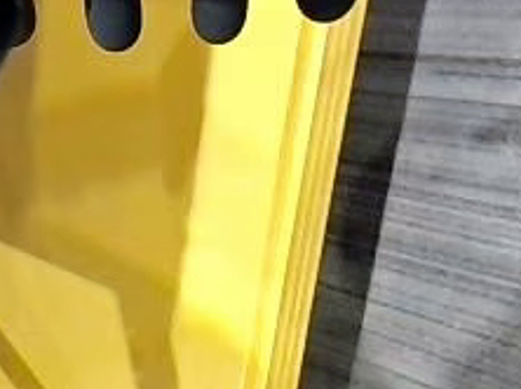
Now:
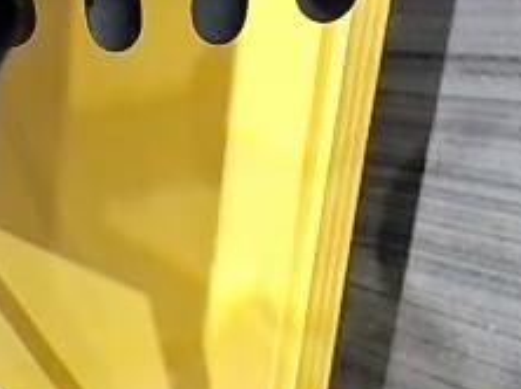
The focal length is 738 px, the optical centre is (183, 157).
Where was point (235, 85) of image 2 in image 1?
[210, 84]
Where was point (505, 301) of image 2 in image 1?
[471, 300]
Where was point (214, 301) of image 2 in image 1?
[185, 298]
